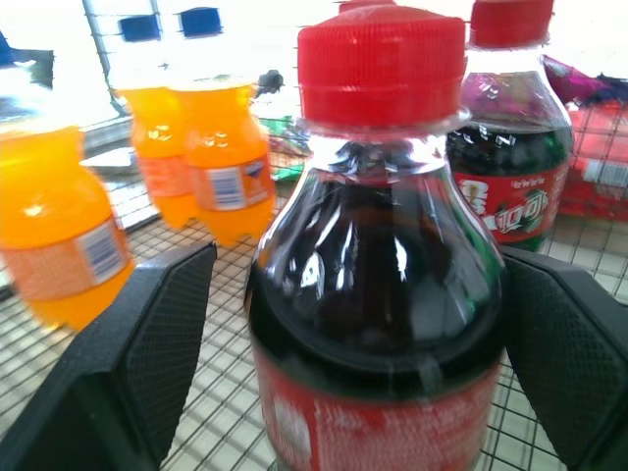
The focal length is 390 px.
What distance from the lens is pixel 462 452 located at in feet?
0.268

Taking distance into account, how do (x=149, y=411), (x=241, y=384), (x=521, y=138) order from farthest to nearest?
(x=241, y=384) > (x=521, y=138) > (x=149, y=411)

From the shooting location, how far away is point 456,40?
0.207 ft

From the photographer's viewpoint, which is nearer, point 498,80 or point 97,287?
point 498,80

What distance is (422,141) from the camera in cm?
7.0

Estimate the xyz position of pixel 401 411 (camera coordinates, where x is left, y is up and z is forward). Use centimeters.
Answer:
(-1.7, -3.2, 6.9)

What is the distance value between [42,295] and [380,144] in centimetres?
23.4

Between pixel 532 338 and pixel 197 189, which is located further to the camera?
pixel 197 189

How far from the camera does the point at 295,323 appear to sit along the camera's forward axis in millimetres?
75

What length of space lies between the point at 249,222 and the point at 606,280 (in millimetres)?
254

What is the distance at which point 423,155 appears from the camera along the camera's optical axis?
0.072 meters

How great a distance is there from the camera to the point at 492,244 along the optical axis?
0.271ft

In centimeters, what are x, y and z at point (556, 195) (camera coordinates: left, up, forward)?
(-11.6, 1.9, 18.0)

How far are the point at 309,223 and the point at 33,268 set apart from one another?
0.205m

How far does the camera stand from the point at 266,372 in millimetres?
84

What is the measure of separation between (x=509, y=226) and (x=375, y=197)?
13.4 centimetres

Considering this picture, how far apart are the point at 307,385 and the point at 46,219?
0.648ft

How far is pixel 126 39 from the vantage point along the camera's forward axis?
0.277 m

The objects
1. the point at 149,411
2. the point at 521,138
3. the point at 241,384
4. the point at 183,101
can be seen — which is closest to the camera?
the point at 149,411

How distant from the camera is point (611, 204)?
0.965ft

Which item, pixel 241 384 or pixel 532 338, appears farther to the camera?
pixel 241 384

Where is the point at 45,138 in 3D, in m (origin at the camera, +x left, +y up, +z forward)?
(0.137, 0.050, 0.198)

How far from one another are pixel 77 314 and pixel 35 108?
0.119 metres
